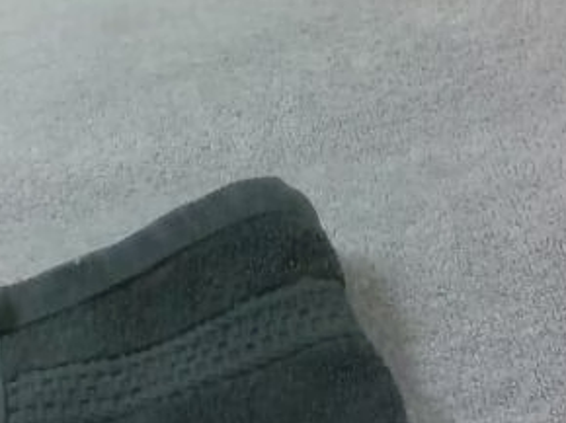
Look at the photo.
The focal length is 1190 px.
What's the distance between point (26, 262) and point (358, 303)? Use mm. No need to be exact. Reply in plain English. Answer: I'd say 134 mm.
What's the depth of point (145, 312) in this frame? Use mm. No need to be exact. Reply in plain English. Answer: Depth: 378 mm.
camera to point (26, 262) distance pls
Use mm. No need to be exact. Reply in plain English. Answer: 460 mm.
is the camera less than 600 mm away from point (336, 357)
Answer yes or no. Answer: yes
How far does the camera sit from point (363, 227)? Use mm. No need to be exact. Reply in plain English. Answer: Looks like 440 mm.
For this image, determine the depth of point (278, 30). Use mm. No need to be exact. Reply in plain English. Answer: That's 543 mm.
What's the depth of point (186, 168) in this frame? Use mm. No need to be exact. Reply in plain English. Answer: Somewhere near 483 mm.
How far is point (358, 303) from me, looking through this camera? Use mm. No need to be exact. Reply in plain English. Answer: About 413 mm.
